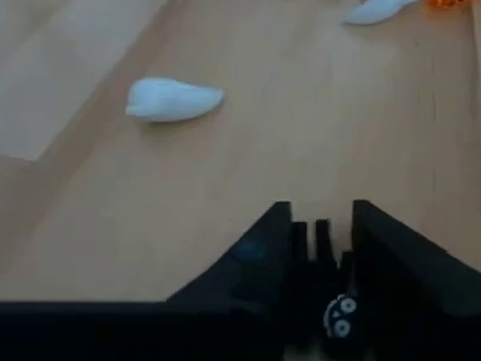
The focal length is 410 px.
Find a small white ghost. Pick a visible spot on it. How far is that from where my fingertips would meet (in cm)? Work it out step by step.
Where the fingertips would meet: pixel (321, 217), depth ≈ 10.9 cm
Small white ghost: pixel (167, 100), depth ≈ 13.4 cm
Forward = object depth - fingertip depth = 13.4 - 10.9 = 2.5 cm
Right of the fingertips ≈ -4.8 cm
Down from the fingertips ≈ -3.4 cm
Straight-line distance = √(forward² + right² + down²) = √(2.5² + (-4.8)² + (-3.4)²) = 6.4 cm
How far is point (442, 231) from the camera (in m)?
0.108
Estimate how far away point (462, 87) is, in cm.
14.4
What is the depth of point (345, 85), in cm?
14.5
